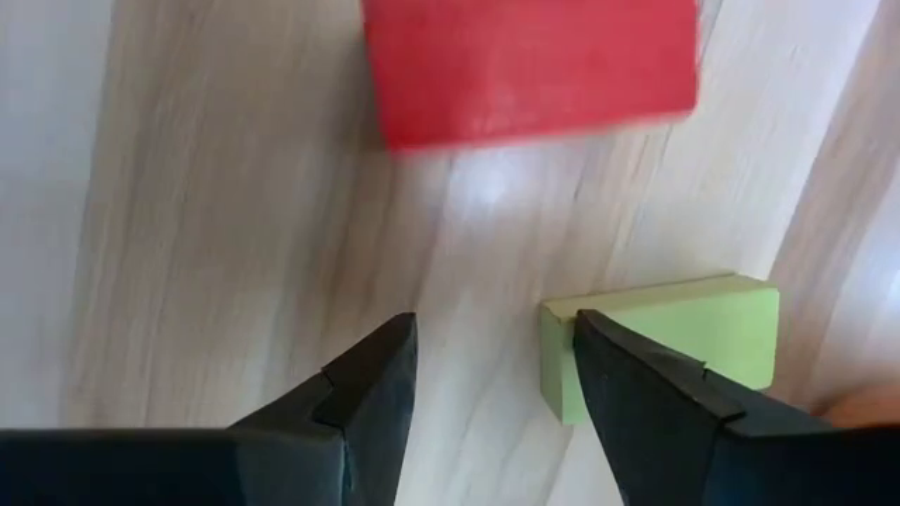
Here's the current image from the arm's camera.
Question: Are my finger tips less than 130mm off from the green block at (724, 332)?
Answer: Yes.

